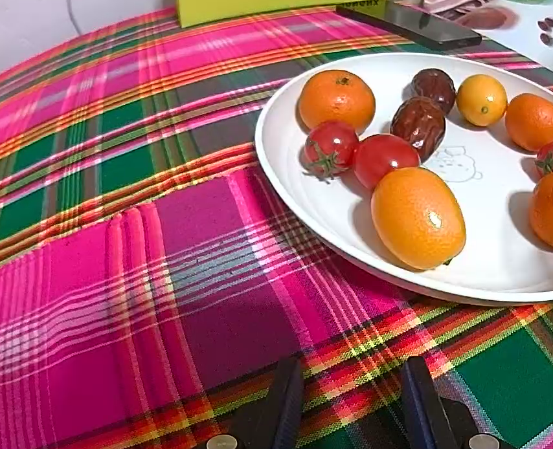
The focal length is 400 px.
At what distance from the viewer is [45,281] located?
0.169 meters

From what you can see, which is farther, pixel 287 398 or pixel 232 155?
pixel 232 155

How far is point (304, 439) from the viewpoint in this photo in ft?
0.358

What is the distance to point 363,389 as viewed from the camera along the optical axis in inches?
4.66

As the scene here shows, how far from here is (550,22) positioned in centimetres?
42.6

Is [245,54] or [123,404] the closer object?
[123,404]

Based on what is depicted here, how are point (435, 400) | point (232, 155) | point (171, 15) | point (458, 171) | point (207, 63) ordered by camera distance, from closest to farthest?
1. point (435, 400)
2. point (458, 171)
3. point (232, 155)
4. point (207, 63)
5. point (171, 15)

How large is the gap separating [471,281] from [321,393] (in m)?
0.071

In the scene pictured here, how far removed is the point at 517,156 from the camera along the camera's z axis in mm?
190

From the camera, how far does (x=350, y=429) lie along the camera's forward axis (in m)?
0.110

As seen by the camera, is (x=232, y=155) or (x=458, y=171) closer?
(x=458, y=171)

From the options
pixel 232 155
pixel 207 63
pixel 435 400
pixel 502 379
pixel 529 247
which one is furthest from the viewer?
pixel 207 63

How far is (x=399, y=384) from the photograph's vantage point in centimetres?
11.8

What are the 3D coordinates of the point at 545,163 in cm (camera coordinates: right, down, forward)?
(13.1, -3.4, 16.4)

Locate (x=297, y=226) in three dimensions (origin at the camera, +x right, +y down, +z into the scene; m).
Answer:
(0.009, 0.001, 0.174)

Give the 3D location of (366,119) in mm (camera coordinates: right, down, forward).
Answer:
(44, -54, 195)

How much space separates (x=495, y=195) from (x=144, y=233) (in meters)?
0.167

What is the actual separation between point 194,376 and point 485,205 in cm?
14.4

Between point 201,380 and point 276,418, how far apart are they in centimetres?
4.9

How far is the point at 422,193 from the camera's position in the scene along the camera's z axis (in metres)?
0.132

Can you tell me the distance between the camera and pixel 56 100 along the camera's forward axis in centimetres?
32.6

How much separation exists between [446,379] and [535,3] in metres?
0.609

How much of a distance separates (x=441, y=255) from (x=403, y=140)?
0.062 metres
